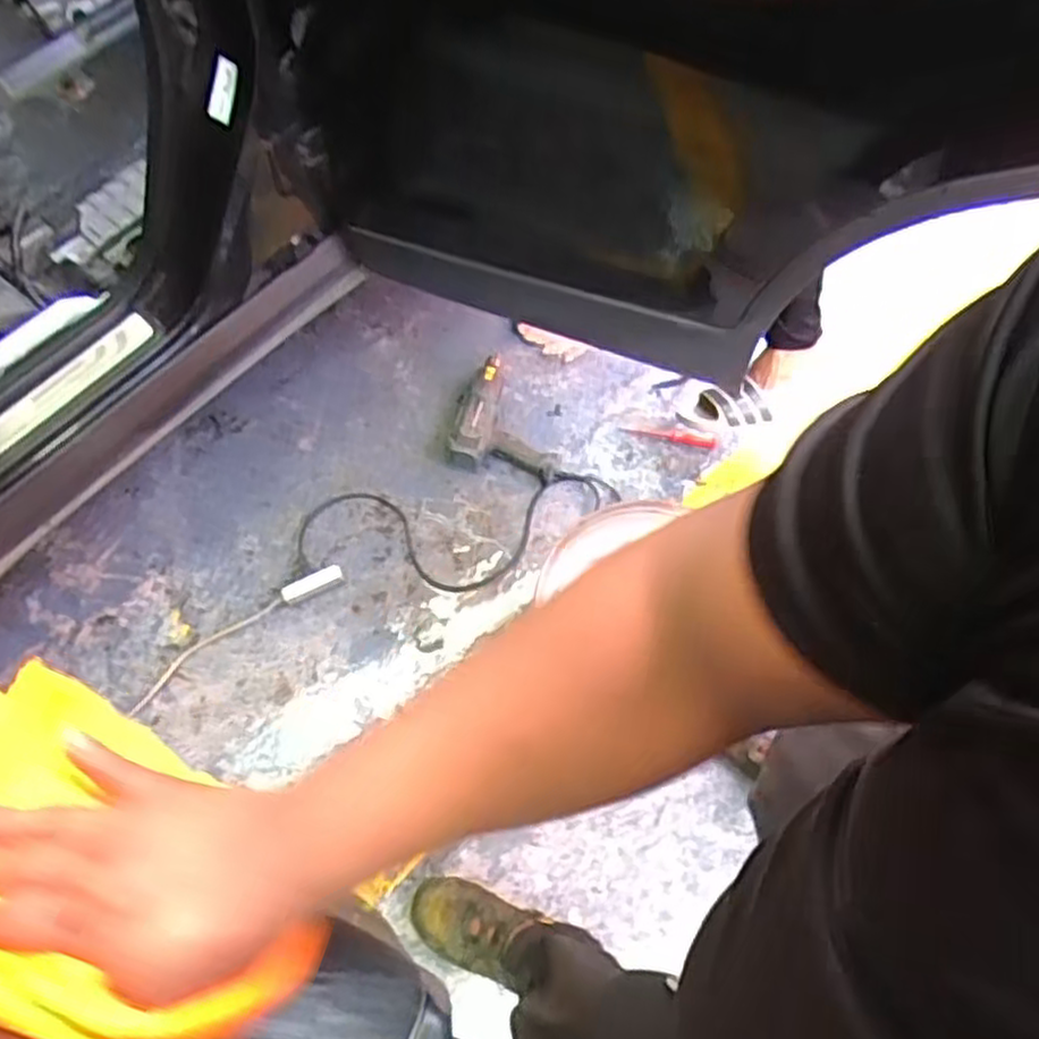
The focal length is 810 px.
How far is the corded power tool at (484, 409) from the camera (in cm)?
150.9
